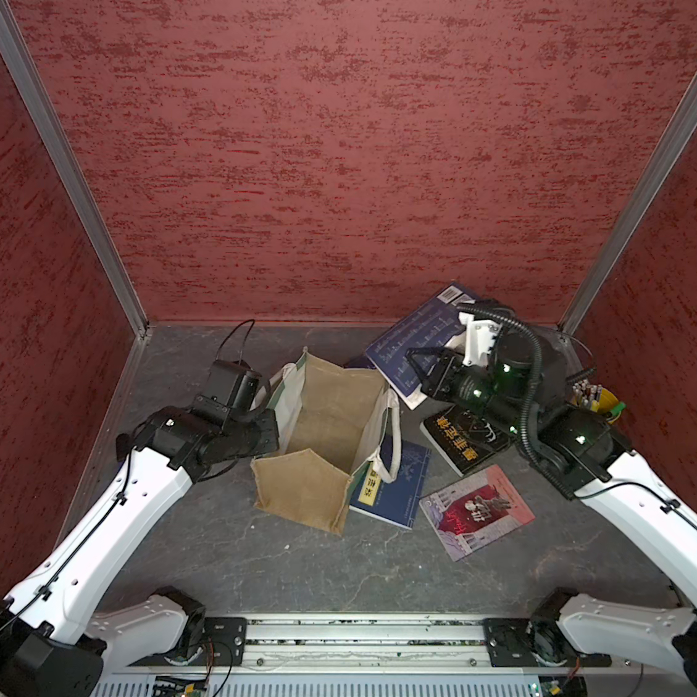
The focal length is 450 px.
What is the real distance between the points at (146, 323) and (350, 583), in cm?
88.0
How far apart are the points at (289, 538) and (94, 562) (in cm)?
49.9
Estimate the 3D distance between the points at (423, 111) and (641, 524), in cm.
75.5
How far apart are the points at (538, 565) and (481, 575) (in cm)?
11.2
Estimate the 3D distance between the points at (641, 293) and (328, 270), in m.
0.710
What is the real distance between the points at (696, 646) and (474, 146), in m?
0.839
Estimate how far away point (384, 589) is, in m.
0.814
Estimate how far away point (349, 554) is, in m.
0.850
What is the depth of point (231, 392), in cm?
55.4
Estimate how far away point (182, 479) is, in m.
0.485
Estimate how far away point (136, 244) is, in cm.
107.3
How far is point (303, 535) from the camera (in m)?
0.875
